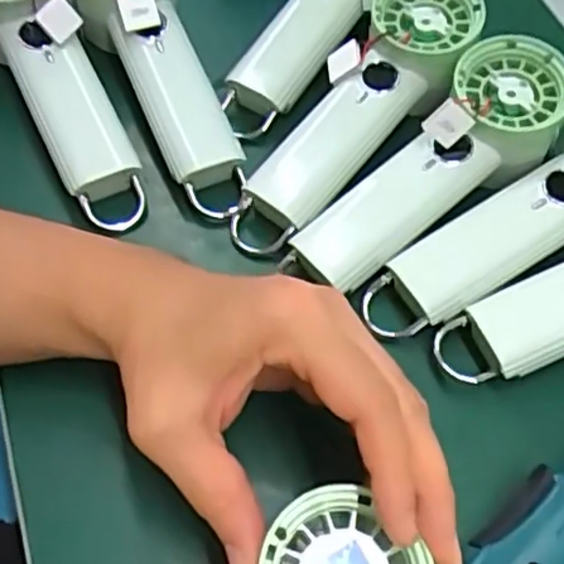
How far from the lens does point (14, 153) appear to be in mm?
435

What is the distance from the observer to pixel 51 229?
346 mm

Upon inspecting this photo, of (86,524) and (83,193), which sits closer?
(86,524)

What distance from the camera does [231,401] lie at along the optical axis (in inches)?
11.16

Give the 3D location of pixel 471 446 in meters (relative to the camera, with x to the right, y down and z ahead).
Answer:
(0.095, 0.082, 0.376)

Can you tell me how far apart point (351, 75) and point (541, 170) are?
117mm

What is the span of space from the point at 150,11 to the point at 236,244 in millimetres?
140

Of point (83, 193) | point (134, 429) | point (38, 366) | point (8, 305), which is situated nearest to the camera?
point (134, 429)

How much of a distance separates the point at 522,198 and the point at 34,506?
0.277 metres

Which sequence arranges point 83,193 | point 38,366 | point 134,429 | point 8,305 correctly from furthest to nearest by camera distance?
point 83,193 → point 38,366 → point 8,305 → point 134,429

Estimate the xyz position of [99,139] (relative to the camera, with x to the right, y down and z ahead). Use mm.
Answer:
(-98, -77, 399)

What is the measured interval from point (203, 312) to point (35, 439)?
11.8 cm

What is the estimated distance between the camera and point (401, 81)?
1.341 ft

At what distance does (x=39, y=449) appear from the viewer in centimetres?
34.8

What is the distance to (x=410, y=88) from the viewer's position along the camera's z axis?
410 mm

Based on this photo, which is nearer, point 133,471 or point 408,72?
point 133,471

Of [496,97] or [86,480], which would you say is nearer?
[86,480]

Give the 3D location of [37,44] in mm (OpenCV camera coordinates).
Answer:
(-137, -133, 416)

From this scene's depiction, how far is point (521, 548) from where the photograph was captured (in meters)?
0.298

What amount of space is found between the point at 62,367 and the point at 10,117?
16.5cm

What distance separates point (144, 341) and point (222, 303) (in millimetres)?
34

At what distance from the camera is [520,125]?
383mm

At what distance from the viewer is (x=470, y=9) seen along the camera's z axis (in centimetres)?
41.3
